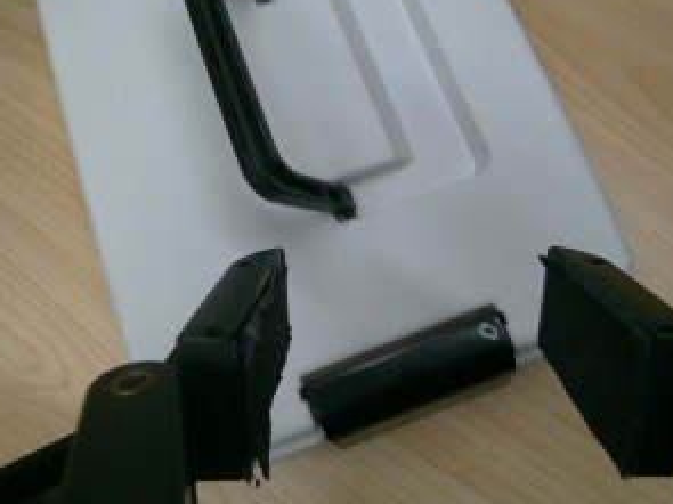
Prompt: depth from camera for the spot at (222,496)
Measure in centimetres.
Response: 17.9

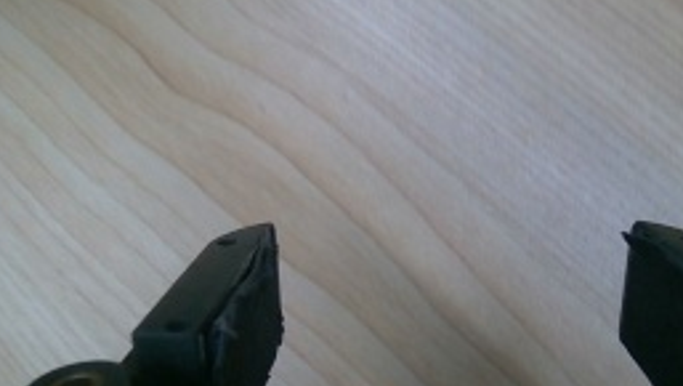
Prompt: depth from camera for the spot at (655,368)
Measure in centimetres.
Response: 8.1

